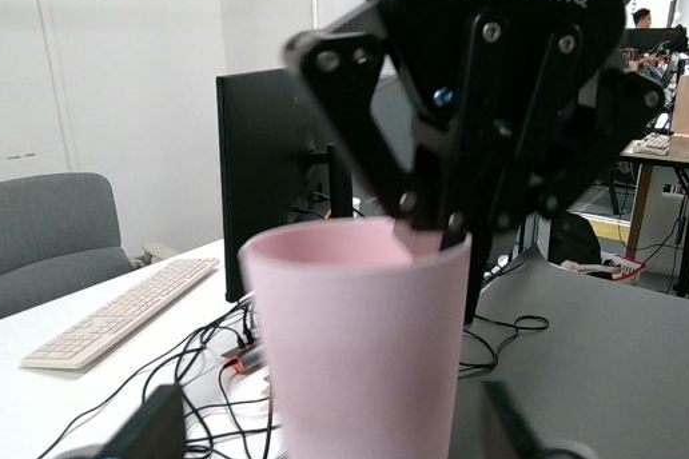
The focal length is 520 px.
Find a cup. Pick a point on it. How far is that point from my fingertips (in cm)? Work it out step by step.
Where the fingertips would meet: at (335, 415), depth ≈ 16.4 cm
Cup: at (357, 376), depth ≈ 15.8 cm
Ahead = object depth - fingertip depth = 15.8 - 16.4 = -0.6 cm
Right of the fingertips ≈ 0.7 cm
Down from the fingertips ≈ -1.4 cm
Straight-line distance = √(ahead² + right² + down²) = √((-0.6)² + 0.7² + (-1.4)²) = 1.7 cm
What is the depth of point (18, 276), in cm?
152.6
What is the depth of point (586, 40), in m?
0.16
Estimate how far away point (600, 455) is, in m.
0.65
